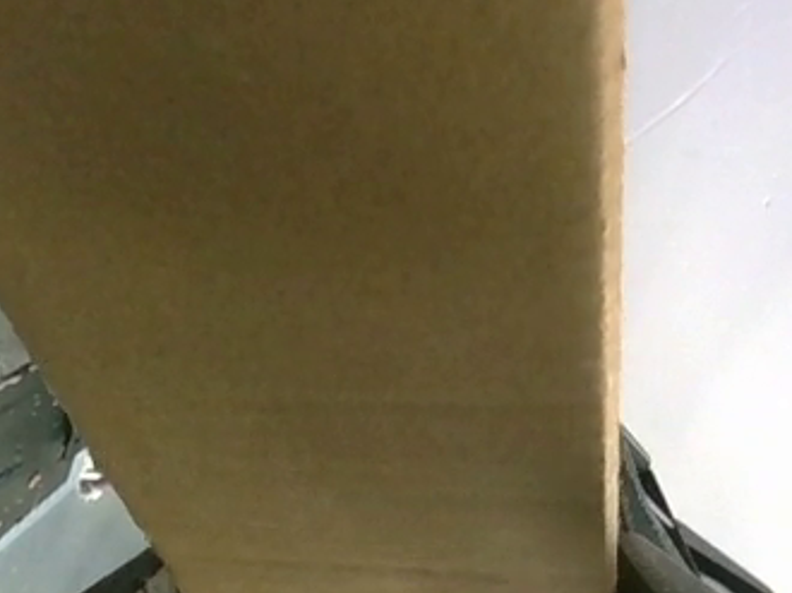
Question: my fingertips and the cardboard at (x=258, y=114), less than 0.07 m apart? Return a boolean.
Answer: False

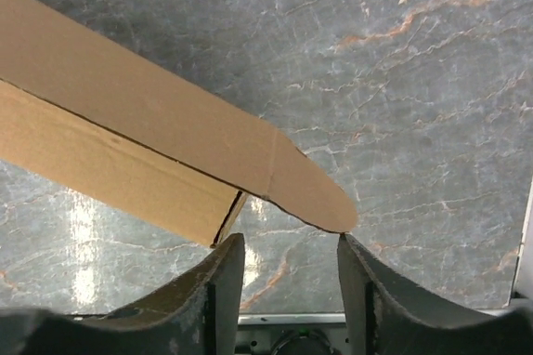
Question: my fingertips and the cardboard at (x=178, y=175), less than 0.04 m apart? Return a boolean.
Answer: False

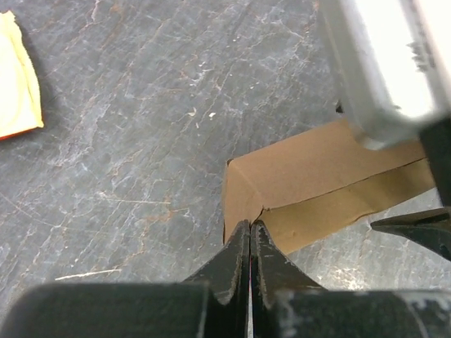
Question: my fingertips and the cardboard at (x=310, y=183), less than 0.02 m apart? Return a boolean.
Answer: False

